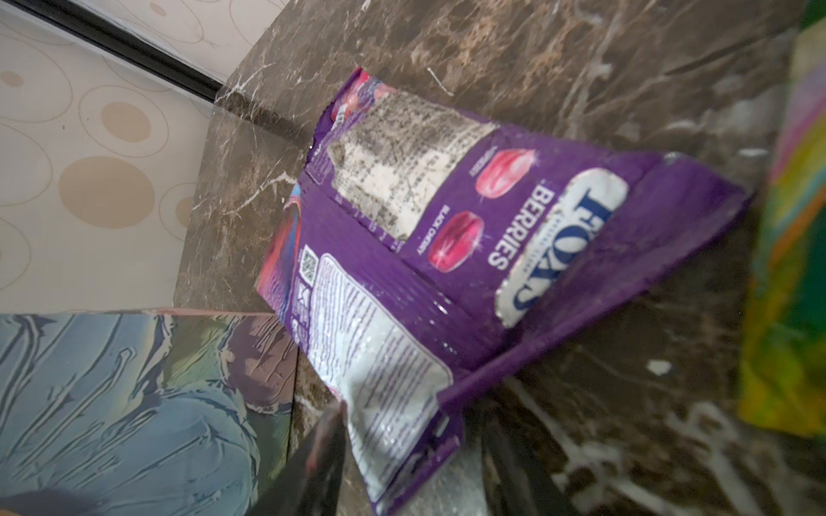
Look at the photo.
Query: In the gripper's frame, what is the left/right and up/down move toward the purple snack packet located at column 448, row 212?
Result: 1.2 cm to the right and 6.0 cm up
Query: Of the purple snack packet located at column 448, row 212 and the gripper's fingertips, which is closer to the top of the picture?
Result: the purple snack packet located at column 448, row 212
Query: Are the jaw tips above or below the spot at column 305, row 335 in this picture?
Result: below
